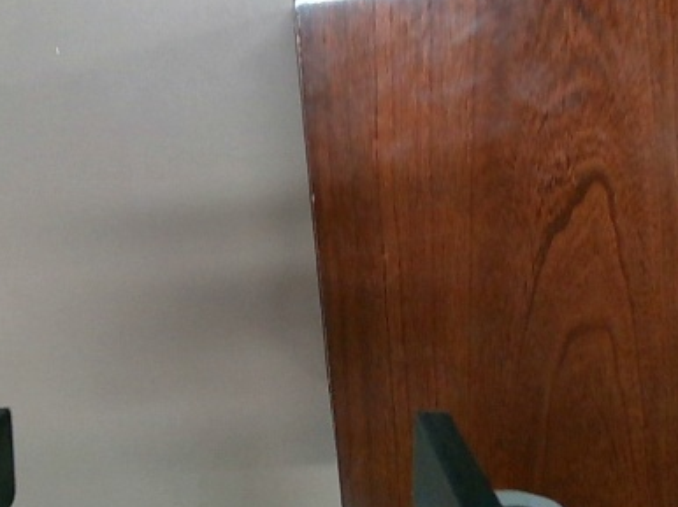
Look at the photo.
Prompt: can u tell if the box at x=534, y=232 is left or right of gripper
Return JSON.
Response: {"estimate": "right"}

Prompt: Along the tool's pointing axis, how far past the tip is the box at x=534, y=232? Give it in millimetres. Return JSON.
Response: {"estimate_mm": 218}

